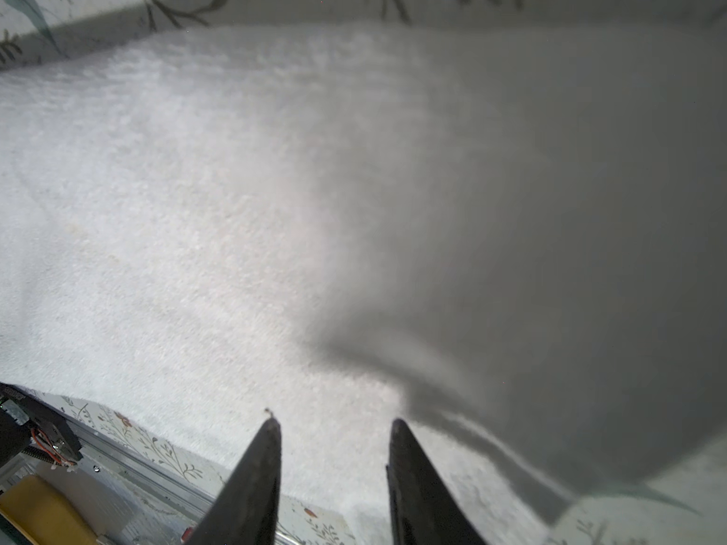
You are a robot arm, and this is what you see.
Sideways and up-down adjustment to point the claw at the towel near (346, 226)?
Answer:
0.004 metres right and 0.053 metres up
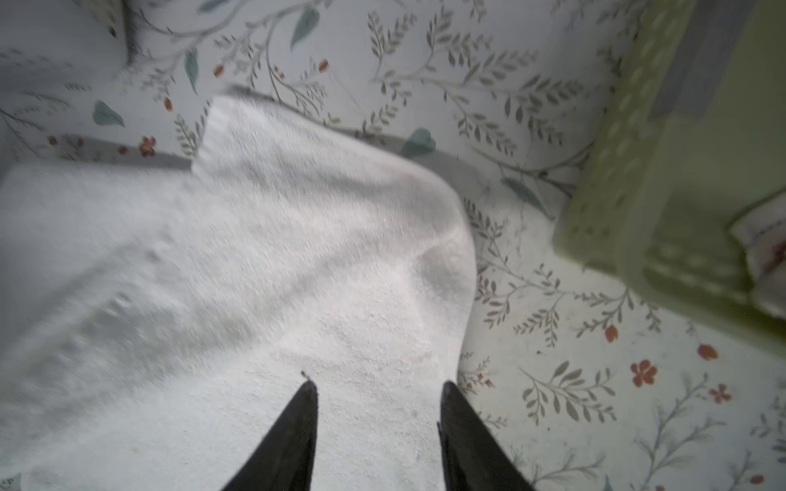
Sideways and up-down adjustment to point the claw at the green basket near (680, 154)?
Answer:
0.115 metres right and 0.068 metres up
